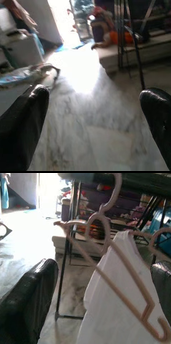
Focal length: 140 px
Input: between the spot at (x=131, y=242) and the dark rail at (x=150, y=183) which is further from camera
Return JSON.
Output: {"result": "spot at (x=131, y=242)"}
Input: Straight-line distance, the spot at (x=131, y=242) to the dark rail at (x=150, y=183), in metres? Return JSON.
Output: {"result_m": 0.142}
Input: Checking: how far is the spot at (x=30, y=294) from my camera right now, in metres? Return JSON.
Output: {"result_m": 0.065}
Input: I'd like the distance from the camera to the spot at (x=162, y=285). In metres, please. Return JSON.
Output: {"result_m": 0.085}
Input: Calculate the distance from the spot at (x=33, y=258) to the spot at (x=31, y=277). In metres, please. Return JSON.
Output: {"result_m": 1.451}
